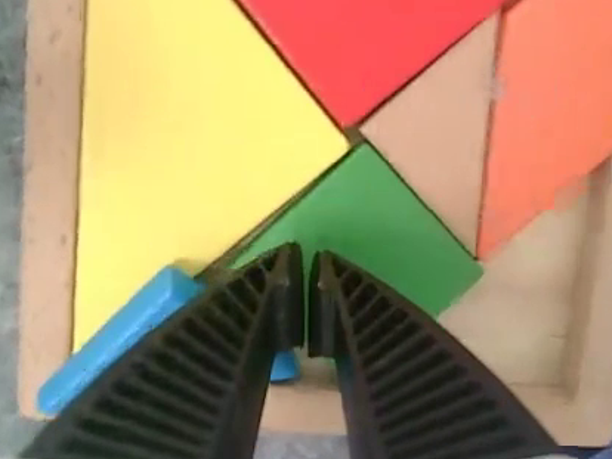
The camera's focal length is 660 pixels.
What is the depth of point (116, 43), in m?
0.12
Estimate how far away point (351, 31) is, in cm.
12.7
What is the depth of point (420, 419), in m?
0.09
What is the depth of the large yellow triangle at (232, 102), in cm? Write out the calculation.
Actual size ≈ 4.3 cm
Edges: (84, 95), (316, 106)
Apparent size = √((316 − 84)² + (106 − 95)²) = 232 px
Depth = focal length × actual size ÷ apparent size = 660 × 4.3 ÷ 232 = 12.2 cm
